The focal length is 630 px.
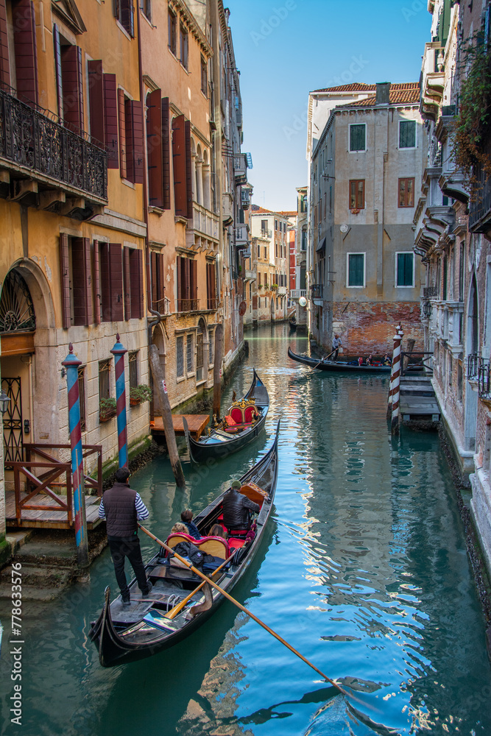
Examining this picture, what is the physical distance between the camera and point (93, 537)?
22.7 ft

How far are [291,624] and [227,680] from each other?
104 centimetres

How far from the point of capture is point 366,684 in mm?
4984

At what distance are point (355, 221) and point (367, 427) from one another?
41.5 ft

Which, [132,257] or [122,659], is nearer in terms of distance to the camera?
[122,659]

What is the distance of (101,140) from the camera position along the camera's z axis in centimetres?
830

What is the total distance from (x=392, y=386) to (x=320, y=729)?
9.88 meters

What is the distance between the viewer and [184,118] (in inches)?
521

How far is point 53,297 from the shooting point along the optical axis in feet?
23.5

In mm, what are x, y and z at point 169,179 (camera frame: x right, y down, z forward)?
(-1421, -3539, 11820)

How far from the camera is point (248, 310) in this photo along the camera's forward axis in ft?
162

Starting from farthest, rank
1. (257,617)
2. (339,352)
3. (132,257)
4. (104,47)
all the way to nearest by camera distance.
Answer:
(339,352), (132,257), (104,47), (257,617)

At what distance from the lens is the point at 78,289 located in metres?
8.07

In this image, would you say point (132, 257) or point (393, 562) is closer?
point (393, 562)

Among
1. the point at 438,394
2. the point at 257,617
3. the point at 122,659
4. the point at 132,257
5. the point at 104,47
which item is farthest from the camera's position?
the point at 438,394

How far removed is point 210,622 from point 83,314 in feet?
13.7

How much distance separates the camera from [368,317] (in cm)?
2500

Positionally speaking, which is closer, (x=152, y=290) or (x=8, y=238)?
(x=8, y=238)

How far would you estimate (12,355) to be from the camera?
688 cm

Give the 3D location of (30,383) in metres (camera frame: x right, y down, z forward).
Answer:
(-2.40, 0.17, 7.04)

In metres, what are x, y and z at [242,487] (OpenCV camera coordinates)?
(-0.04, 1.63, 8.58)

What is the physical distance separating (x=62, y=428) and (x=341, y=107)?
21048 millimetres

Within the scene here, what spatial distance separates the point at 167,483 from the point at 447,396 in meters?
6.13
